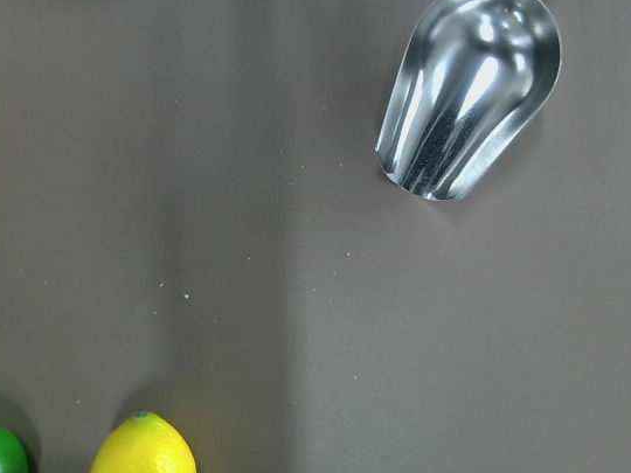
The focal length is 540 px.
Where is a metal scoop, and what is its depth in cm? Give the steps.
Pixel: (480, 65)
Edges: (417, 23), (556, 77)
Span in pixels = sqrt((556 - 417)^2 + (77 - 23)^2) = 149 px
Actual span: about 9.6 cm
Depth = focal length * actual span / span in pixels = 540 * 9.6 / 149 = 34.8 cm
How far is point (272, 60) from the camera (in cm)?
38.7
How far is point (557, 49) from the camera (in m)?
0.343
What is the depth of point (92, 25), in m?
0.387
